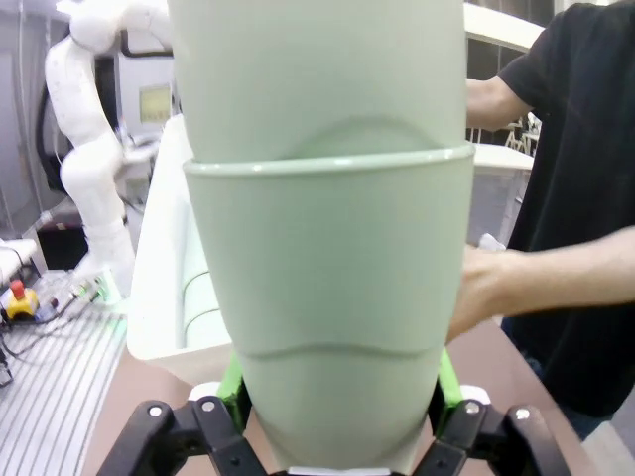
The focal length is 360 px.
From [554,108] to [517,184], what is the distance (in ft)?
6.80

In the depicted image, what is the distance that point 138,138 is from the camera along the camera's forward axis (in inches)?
111.24

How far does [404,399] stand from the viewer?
0.09m

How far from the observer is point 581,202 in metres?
0.39

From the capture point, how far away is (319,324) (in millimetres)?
76

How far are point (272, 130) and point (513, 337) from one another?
0.65m

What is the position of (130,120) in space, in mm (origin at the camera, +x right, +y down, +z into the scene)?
(-1900, -1330, 3115)

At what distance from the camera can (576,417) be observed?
0.42m

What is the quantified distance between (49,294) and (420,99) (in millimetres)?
1087

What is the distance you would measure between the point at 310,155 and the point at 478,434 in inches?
3.52

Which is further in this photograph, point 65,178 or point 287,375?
point 65,178

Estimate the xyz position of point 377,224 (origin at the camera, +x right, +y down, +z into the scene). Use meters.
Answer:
(0.011, -0.005, 0.066)

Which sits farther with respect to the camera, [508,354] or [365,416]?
[508,354]

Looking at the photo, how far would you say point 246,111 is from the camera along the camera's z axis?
6.1cm

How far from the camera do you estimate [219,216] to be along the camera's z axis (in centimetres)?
7.1

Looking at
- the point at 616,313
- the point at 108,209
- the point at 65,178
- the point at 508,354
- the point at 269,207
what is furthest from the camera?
the point at 108,209

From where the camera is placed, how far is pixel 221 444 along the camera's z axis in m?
0.08

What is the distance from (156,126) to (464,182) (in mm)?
3397

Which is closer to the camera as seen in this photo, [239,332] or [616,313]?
[239,332]

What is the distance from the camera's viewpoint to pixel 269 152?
0.208 ft

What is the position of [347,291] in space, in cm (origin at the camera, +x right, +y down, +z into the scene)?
(0.6, 0.8, 7.2)

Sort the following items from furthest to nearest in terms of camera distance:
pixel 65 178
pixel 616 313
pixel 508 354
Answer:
pixel 65 178 → pixel 508 354 → pixel 616 313

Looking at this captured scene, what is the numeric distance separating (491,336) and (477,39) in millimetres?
6270
